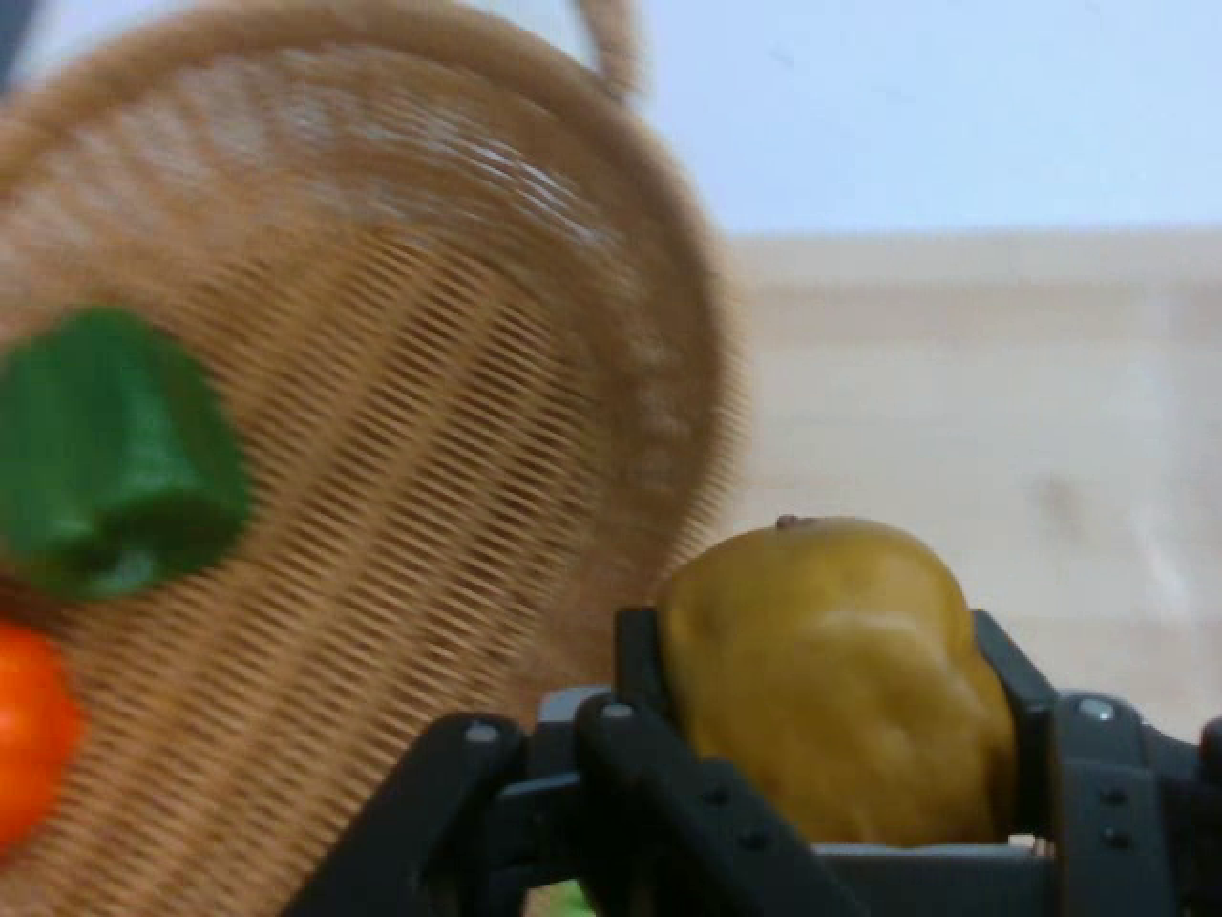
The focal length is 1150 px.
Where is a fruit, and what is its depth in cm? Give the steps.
Location: (837, 681)
Edges: (672, 692), (994, 674)
Size in pixels = sqrt((994 - 672)^2 + (692 - 674)^2) = 323 px
True size ≈ 4.2 cm
Depth = focal length * true size / size in pixels = 1150 * 4.2 / 323 = 15.0 cm
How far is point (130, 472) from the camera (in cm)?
33.5
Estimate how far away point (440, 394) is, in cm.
40.8
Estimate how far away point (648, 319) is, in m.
0.391
